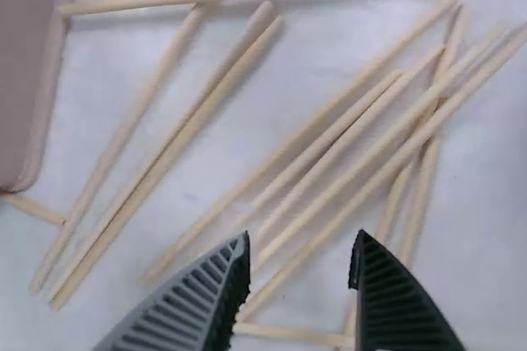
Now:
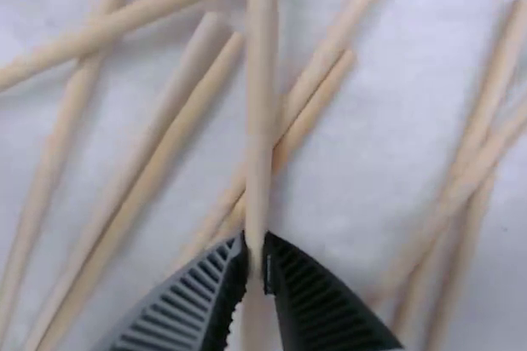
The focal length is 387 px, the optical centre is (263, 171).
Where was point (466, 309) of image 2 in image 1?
[425, 241]
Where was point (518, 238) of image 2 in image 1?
[465, 178]
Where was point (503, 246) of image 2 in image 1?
[453, 183]
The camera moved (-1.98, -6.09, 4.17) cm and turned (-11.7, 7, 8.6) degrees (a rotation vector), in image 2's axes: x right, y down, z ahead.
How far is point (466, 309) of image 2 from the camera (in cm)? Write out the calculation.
In image 1: (425, 241)
Lens distortion: small
Without the rotation = (425, 241) rotated by (11.7, -7, -8.6) degrees = (373, 140)
Disparity in y = 140 - 309 = -169 px
Pixels from centre = 140 - 171 = -31 px
Depth = (focal length * move down - pixels from centre * move ahead) / disparity = (387 * (-6.09) - (-31) * 4.17) / (-169) = (-2356.83 - (-129.27)) / (-169) = -2227.56 / (-169) = 13.2 cm
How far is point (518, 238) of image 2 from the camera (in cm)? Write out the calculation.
In image 1: (465, 178)
Lens distortion: small
Without the rotation = (465, 178) rotated by (11.7, -7, -8.6) degrees = (405, 74)
Disparity in y = 74 - 238 = -164 px
Pixels from centre = 74 - 171 = -97 px
Depth = (focal length * move down - pixels from centre * move ahead) / disparity = (387 * (-6.09) - (-97) * 4.17) / (-164) = (-2356.83 - (-404.49)) / (-164) = -1952.34 / (-164) = 11.9 cm
